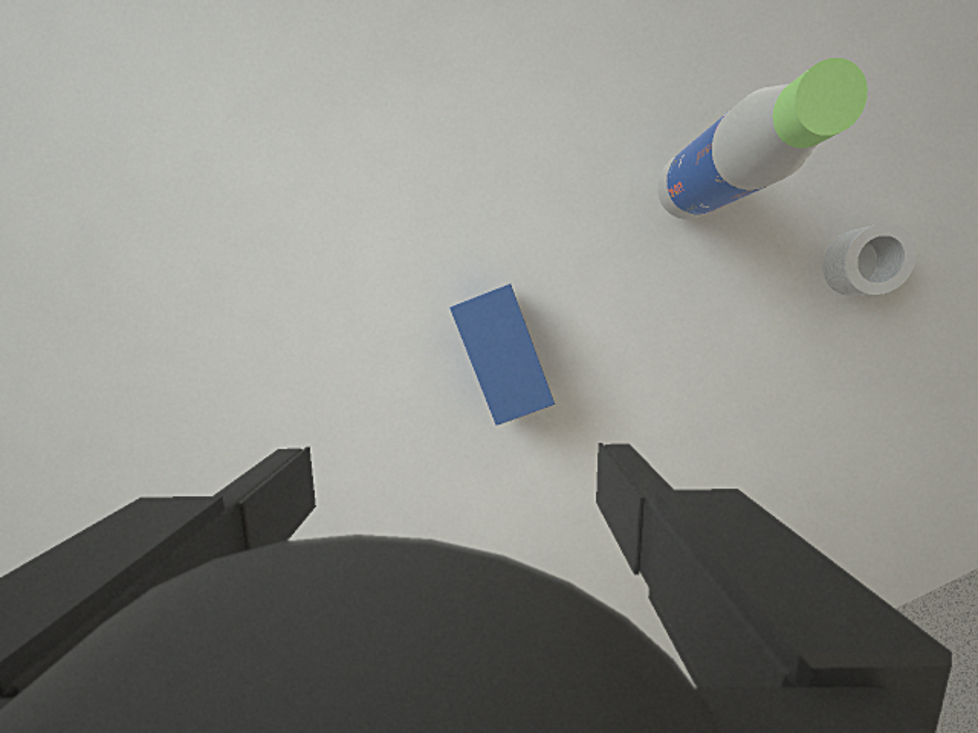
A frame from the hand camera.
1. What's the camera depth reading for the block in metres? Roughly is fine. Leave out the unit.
0.25
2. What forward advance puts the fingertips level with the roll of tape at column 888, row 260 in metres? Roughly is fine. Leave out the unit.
0.16
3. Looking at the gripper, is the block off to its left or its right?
right
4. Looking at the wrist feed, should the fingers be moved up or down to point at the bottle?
up
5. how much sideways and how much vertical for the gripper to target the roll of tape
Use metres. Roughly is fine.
right 0.30, up 0.09
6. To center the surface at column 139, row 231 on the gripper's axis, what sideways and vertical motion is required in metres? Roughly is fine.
left 0.25, up 0.11
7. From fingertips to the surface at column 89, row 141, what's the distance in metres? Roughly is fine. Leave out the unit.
0.37
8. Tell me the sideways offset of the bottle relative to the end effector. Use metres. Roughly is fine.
right 0.14
